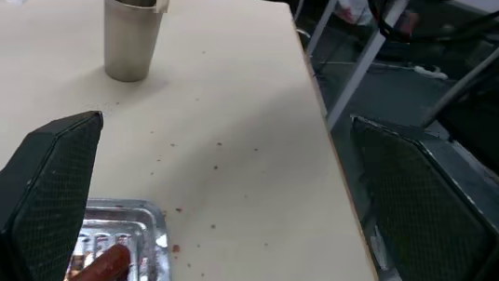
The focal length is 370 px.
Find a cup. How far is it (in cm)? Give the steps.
Position in the image: (131, 19)
Edge pixels: (104, 32), (157, 30)
Apparent span = √((157 - 104)² + (32 - 30)²) = 53 px
Real span ≈ 5.2 cm
Depth = focal length × real span / apparent span = 370 × 5.2 / 53 = 36.3 cm
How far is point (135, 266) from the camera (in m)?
0.218
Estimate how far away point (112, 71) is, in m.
0.377
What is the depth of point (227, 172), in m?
0.303
